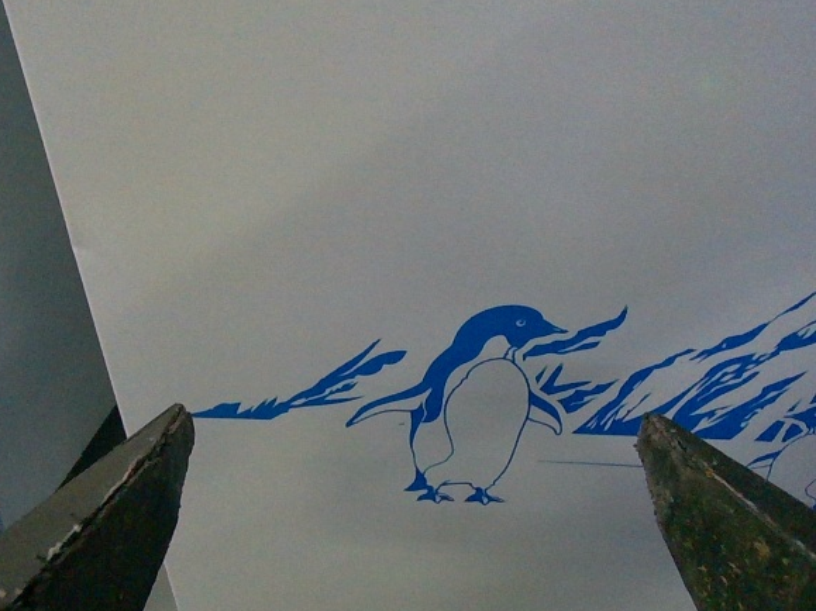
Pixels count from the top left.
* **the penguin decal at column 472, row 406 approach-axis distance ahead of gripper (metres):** 0.136
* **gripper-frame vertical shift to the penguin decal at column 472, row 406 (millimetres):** 107 down
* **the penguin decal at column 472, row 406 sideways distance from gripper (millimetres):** 44 to the right
